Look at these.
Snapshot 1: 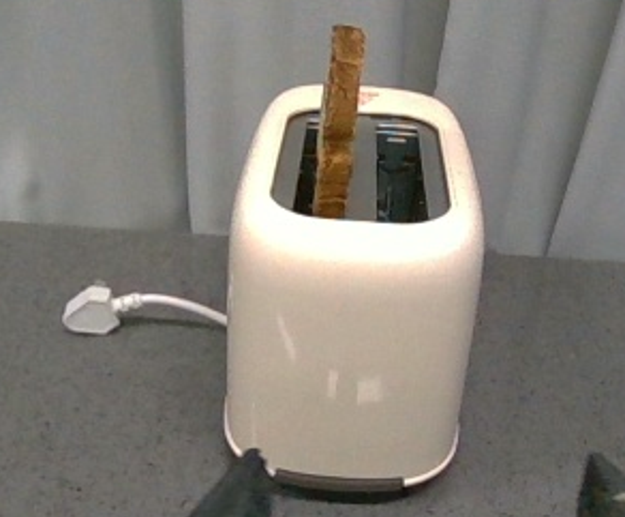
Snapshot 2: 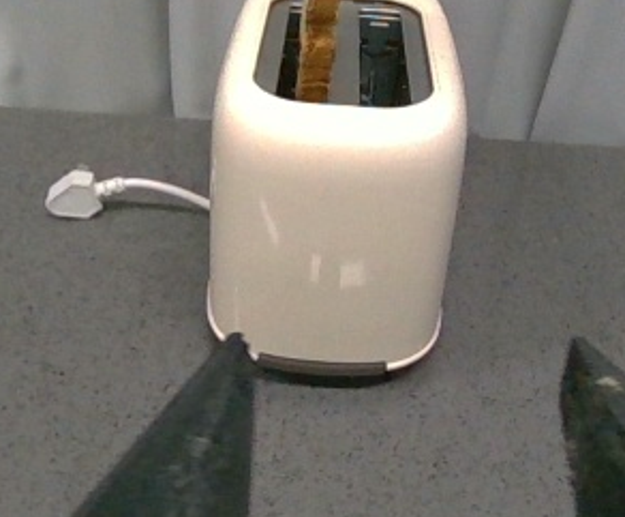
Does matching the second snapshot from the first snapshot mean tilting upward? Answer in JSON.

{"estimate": "no"}

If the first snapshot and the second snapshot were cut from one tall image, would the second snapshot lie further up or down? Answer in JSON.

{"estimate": "down"}

